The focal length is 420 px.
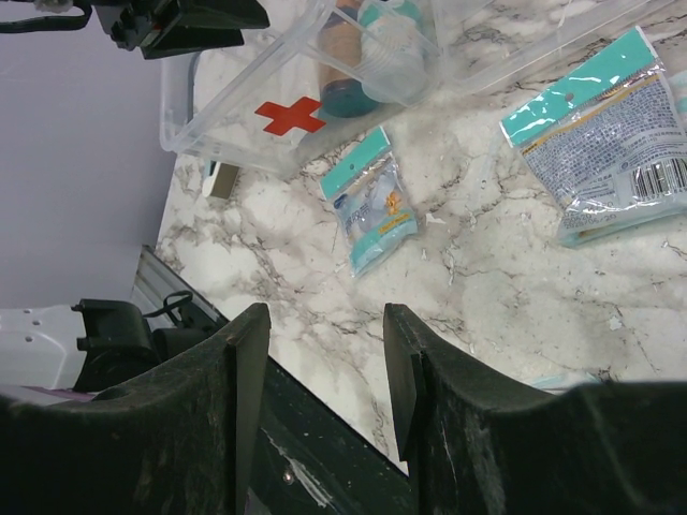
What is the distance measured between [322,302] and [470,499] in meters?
0.312

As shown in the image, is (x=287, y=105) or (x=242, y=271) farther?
(x=242, y=271)

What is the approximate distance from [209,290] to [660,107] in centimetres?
46.7

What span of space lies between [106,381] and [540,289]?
0.374 metres

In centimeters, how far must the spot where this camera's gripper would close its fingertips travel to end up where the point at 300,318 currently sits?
25.0

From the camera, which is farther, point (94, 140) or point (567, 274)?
point (94, 140)

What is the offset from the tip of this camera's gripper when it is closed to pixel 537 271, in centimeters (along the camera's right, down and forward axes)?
(11.9, -1.1, 9.6)

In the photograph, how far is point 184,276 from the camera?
1.900 ft

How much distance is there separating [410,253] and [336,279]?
0.263 ft

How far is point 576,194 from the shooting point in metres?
0.215

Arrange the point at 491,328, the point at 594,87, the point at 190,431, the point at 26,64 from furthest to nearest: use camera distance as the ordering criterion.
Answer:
the point at 26,64
the point at 491,328
the point at 594,87
the point at 190,431

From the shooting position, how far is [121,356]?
1.276ft

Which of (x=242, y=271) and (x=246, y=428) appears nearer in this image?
(x=246, y=428)

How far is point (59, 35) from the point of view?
534mm

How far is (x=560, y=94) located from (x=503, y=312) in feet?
0.420

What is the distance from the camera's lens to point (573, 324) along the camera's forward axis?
229mm

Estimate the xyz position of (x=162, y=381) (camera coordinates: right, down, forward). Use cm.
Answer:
(-3.5, 2.4, 8.1)

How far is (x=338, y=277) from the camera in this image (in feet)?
1.191

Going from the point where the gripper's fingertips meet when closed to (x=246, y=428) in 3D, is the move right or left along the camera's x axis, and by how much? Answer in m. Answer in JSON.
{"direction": "left", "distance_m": 0.020}

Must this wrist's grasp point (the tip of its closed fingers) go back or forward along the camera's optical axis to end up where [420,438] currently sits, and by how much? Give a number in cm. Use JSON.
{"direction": "back", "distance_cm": 6.0}

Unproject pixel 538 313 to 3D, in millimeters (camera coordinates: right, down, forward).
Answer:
(111, 31, 242)

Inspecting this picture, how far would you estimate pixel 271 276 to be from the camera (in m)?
0.434

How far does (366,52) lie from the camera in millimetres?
281

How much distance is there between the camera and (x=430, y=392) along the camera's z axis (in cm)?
8.0

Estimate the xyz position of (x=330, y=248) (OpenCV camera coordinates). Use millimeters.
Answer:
(-14, -10, 375)

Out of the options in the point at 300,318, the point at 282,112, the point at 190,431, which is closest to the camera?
the point at 190,431

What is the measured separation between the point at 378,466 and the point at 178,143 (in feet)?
0.963
